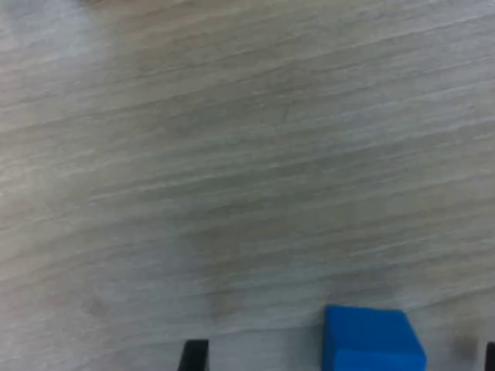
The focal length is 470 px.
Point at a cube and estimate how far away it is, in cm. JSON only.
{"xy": [373, 342], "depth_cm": 13.7}
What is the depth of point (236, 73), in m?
0.142
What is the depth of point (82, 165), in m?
0.153
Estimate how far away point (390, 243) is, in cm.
15.1
